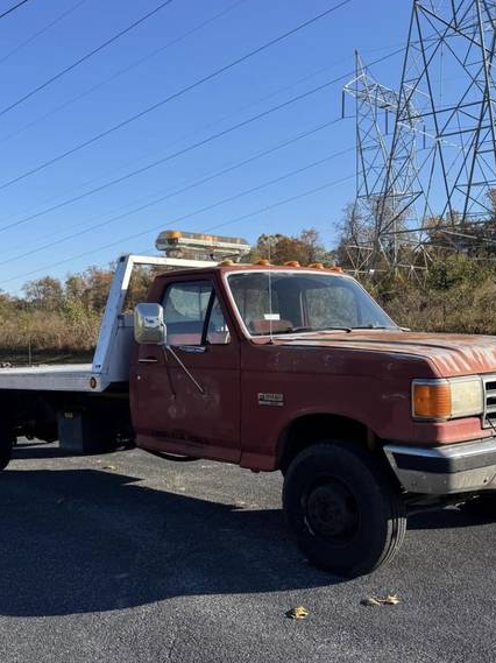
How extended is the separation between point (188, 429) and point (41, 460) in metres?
4.46

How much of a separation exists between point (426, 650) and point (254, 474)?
4.53 m

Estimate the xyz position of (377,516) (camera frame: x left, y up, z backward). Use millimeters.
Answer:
(-804, -1147, -4467)

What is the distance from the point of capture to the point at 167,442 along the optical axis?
6.07 meters

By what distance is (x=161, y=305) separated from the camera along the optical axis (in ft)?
20.0

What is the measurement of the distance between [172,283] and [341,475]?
2.44 metres

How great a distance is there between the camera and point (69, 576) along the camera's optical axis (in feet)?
15.8

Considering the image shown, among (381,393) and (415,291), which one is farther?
(415,291)

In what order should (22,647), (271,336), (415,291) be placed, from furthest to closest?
1. (415,291)
2. (271,336)
3. (22,647)

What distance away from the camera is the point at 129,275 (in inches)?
276

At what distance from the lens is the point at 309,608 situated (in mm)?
4195

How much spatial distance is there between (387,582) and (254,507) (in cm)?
216

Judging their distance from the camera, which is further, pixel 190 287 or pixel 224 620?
pixel 190 287

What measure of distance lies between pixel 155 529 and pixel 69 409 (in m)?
1.98

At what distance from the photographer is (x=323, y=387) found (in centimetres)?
477

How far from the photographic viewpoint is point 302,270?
249 inches

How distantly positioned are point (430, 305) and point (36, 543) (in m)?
18.3

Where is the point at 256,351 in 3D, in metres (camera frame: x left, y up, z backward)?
(-0.06, -0.15, -5.29)

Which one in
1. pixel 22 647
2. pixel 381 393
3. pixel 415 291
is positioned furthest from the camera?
pixel 415 291

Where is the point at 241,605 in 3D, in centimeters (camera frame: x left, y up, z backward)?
(4, -165, -427)

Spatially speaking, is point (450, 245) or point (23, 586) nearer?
point (23, 586)

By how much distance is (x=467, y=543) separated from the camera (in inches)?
210

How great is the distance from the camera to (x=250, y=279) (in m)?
5.94
